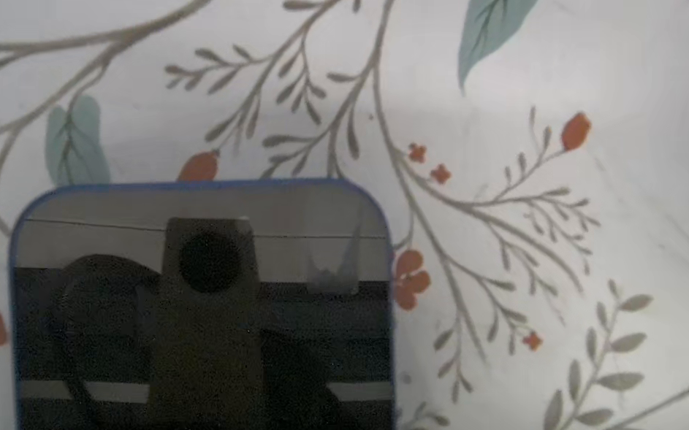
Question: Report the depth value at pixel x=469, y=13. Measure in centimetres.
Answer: 11.9 centimetres

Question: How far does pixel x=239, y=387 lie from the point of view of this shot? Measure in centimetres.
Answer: 8.6 centimetres

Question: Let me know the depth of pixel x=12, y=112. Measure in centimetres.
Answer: 8.9 centimetres

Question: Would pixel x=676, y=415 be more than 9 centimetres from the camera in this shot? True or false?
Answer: true

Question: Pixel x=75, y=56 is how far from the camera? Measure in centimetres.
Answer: 9.4 centimetres

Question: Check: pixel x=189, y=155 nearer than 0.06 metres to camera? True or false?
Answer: false

